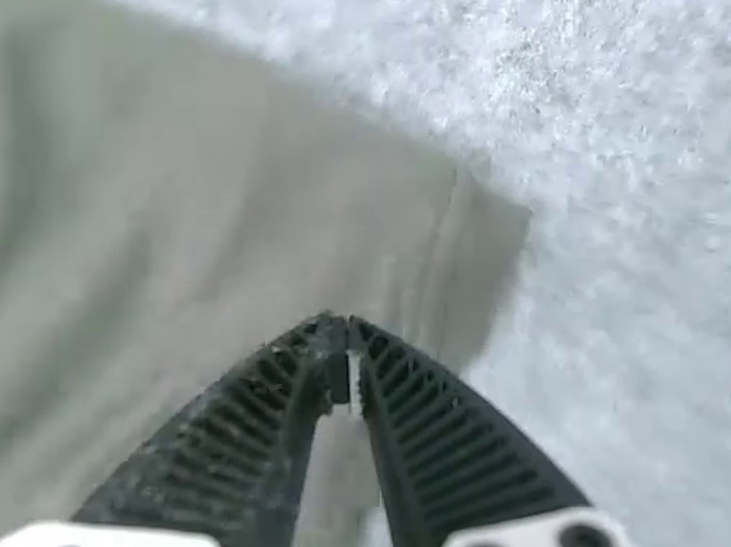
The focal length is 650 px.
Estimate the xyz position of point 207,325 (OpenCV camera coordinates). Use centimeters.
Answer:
(-4.4, 1.4, 18.2)

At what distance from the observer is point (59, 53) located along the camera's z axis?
0.169m

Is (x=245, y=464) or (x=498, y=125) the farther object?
(x=498, y=125)

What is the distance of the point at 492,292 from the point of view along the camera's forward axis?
0.188 metres

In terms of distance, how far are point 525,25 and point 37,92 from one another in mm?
131

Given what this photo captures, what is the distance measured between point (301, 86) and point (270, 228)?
0.039 meters

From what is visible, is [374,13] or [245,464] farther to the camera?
[374,13]

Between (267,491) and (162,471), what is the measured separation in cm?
1.5

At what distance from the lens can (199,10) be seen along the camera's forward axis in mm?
170

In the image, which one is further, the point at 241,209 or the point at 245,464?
the point at 241,209

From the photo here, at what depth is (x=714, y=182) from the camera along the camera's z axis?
18.9 cm

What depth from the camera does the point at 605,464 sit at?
0.199 m

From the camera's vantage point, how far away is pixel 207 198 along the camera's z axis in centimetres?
17.7

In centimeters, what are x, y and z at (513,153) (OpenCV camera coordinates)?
(4.2, -3.4, 18.3)

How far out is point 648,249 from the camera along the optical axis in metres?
0.191

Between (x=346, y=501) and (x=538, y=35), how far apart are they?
0.144 m

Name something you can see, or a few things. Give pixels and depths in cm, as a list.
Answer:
- olive shirt (159,198): 17.6 cm

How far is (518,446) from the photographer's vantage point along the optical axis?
0.095 meters
